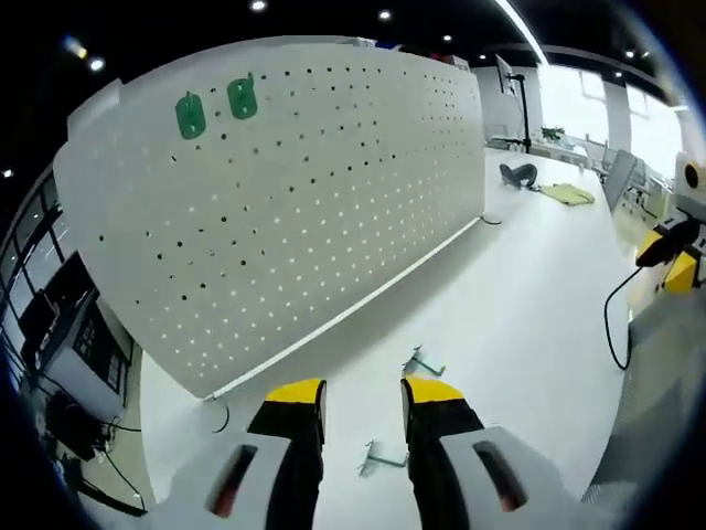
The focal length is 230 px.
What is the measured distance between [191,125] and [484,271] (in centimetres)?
45.9

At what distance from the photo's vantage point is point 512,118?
330.6 centimetres

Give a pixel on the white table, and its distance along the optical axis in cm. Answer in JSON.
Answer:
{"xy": [517, 320], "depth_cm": 27.0}

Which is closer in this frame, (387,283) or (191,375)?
(191,375)

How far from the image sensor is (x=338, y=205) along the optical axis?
273 mm

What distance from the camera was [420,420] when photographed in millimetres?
64

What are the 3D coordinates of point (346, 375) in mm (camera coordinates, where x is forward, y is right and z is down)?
(266, -15, 130)

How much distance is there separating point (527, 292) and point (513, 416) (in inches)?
8.35

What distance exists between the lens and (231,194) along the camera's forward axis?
19.1 cm

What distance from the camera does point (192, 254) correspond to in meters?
0.186

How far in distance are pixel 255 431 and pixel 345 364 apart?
23.2 cm

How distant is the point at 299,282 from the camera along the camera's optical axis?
0.914ft

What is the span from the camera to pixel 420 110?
289mm

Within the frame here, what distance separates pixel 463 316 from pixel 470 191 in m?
0.306

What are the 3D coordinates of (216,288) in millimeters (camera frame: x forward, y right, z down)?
(214, -151, 20)

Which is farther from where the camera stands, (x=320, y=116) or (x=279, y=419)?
(x=320, y=116)

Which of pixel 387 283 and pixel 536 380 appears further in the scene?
pixel 387 283

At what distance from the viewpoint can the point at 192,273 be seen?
0.191 meters
